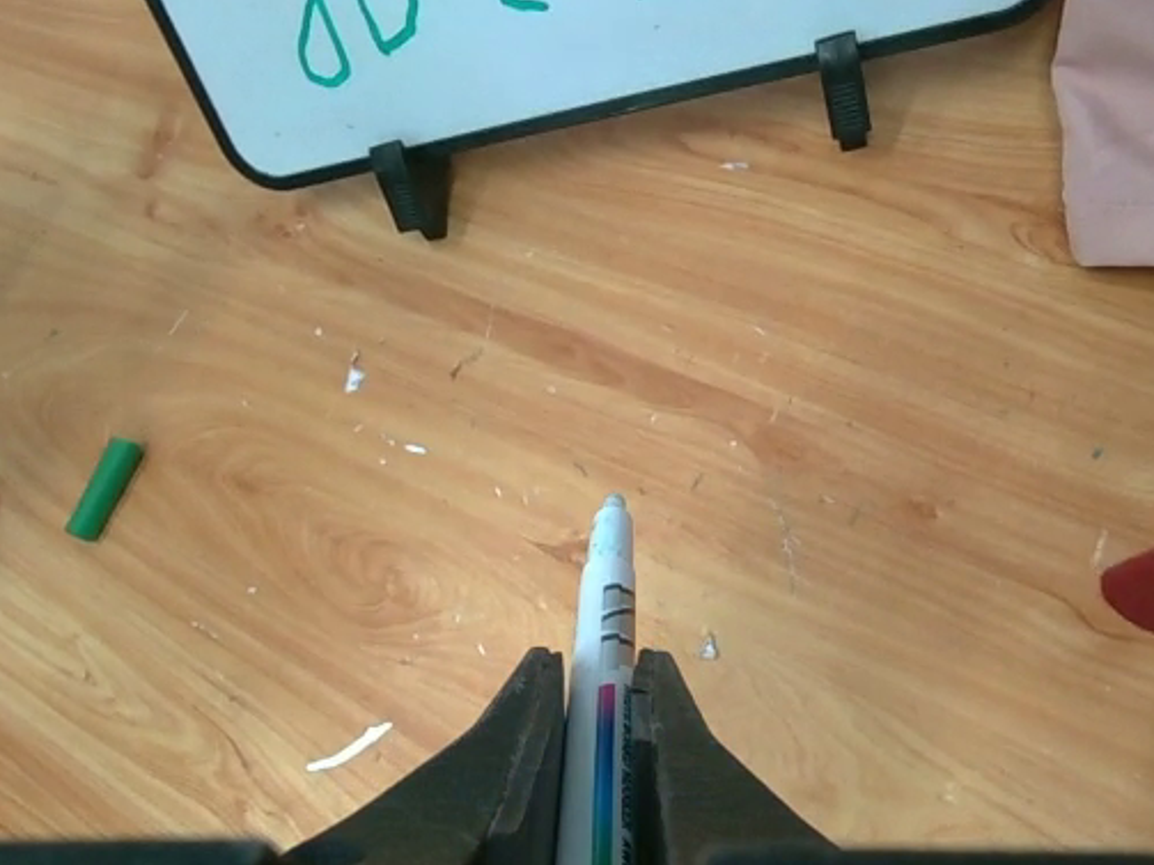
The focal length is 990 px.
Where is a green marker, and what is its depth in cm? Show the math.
Location: (108, 480)
Edge pixels: (81, 537), (129, 441)
Apparent size = sqrt((129 - 81)^2 + (537 - 441)^2) = 107 px
True size: about 4.1 cm
Distance from the camera = focal length * true size / apparent size = 990 * 4.1 / 107 = 37.9 cm
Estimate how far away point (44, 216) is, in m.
0.440
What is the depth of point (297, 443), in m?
0.368
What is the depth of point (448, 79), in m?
0.339
